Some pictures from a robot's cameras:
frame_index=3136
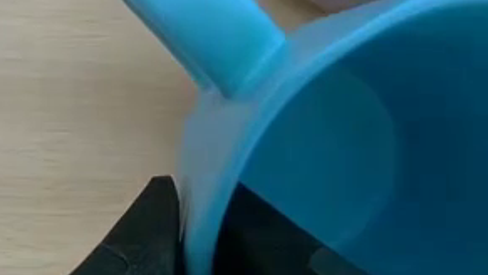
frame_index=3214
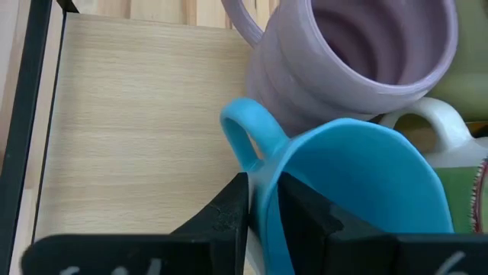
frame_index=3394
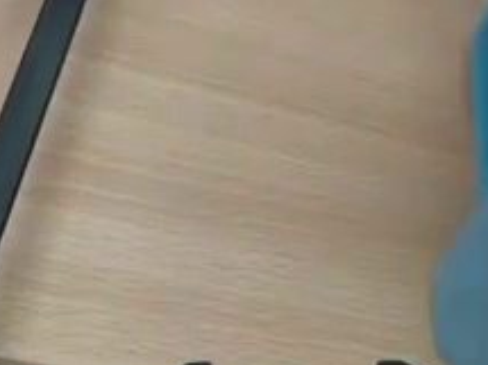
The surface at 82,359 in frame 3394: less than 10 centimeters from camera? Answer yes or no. No.
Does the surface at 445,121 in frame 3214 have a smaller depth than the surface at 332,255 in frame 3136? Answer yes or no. No.
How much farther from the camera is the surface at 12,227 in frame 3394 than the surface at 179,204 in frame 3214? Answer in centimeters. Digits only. 3.3
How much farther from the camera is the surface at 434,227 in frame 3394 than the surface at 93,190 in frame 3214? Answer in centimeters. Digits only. 7.6
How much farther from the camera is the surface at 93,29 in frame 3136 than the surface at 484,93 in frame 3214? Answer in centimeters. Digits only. 5.9
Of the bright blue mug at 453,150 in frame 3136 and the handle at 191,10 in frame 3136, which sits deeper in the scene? bright blue mug
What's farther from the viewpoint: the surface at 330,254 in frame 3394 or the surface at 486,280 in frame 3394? surface at 330,254 in frame 3394
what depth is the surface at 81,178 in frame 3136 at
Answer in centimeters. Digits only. 18.3
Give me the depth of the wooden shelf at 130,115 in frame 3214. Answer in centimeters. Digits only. 18.4
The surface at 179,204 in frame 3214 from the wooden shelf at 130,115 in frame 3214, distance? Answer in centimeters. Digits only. 7.5
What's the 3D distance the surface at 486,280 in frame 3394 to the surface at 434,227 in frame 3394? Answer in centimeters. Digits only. 5.3
